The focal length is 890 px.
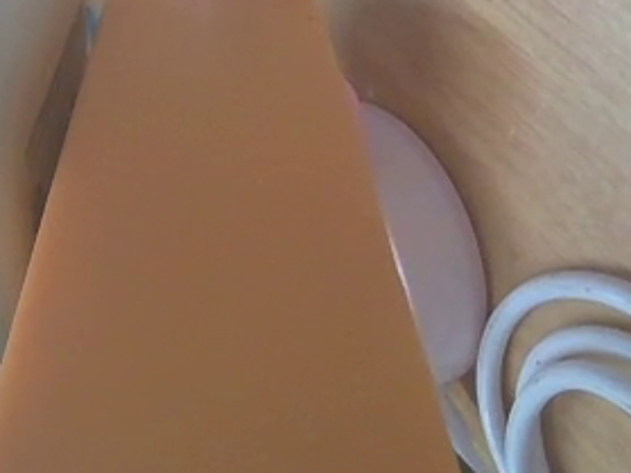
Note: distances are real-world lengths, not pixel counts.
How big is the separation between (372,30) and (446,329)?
9.3 cm

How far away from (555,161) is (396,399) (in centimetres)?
16.7

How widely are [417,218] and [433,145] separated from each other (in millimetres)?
26

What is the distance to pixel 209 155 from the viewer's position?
0.104 metres

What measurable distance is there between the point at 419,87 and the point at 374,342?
0.637ft

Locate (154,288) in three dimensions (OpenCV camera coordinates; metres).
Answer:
(-0.015, 0.005, 0.085)

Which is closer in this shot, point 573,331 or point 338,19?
point 573,331

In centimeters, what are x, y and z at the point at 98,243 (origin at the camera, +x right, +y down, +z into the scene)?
(-2.2, 0.1, 9.0)

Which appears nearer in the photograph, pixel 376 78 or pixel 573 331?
pixel 573 331

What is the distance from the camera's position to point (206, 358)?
0.079 metres

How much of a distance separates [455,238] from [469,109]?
0.123ft

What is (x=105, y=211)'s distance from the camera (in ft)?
0.308

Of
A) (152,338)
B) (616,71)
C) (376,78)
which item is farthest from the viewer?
(376,78)

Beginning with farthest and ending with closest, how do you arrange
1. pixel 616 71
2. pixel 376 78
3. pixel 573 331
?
pixel 376 78 → pixel 573 331 → pixel 616 71

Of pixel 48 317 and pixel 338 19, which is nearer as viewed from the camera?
pixel 48 317

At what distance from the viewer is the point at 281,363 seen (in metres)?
0.079

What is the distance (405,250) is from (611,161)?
6.3 cm

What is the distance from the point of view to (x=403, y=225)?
25.8cm

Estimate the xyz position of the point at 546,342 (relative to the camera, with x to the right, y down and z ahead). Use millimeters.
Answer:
(61, 28, 251)

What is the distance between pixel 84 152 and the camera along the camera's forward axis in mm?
103

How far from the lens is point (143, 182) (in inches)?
3.89

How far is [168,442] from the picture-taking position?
7.1 centimetres

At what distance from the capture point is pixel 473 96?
250mm
